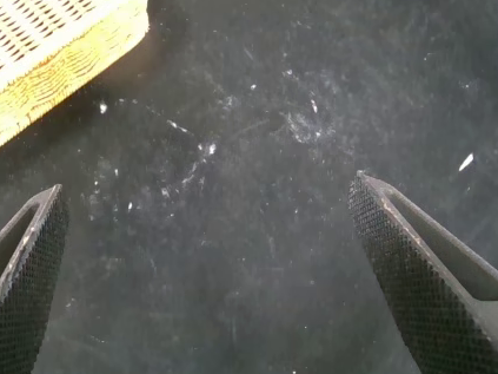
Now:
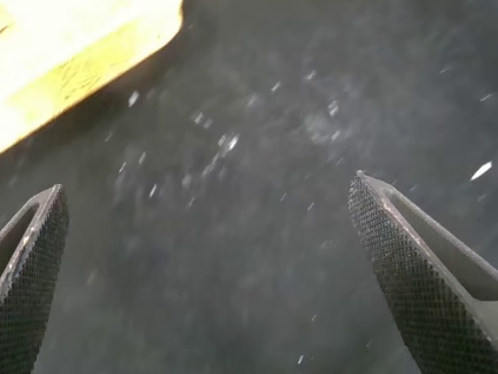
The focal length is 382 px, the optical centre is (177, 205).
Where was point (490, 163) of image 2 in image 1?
[475, 153]
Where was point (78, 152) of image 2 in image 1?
[48, 167]
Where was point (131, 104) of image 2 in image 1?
[102, 112]
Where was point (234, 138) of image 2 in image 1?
[214, 142]
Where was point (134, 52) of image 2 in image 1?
[102, 56]
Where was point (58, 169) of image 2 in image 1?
[25, 187]
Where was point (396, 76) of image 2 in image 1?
[376, 68]
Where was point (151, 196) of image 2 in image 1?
[130, 209]
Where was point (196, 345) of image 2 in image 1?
[185, 364]
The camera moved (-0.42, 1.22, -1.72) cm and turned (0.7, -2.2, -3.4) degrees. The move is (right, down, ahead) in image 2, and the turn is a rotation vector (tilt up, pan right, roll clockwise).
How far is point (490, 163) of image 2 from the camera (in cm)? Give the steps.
Match in image 1: (475, 153)
Lens distortion: small
Corrected for the turn = (475, 153) rotated by (-0.7, 2.2, 3.4) degrees = (501, 175)
Parallax in y = 175 - 163 = 12 px
Pixels from centre = 175 - 205 = -30 px
Depth = (focal length · move down - pixels from centre · move ahead) / parallax = (382 · 1.22 - (-30) · (-1.72)) / 12 = (466.04 - 51.6) / 12 = 414.44 / 12 = 34.5 cm
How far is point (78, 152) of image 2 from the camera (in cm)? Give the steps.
Match in image 1: (48, 167)
Lens distortion: small
Corrected for the turn = (48, 167) rotated by (-0.7, 2.2, 3.4) degrees = (67, 165)
Parallax in y = 165 - 152 = 13 px
Pixels from centre = 165 - 205 = -40 px
Depth = (focal length · move down - pixels from centre · move ahead) / parallax = (382 · 1.22 - (-40) · (-1.72)) / 13 = (466.04 - 68.8) / 13 = 397.24 / 13 = 30.6 cm
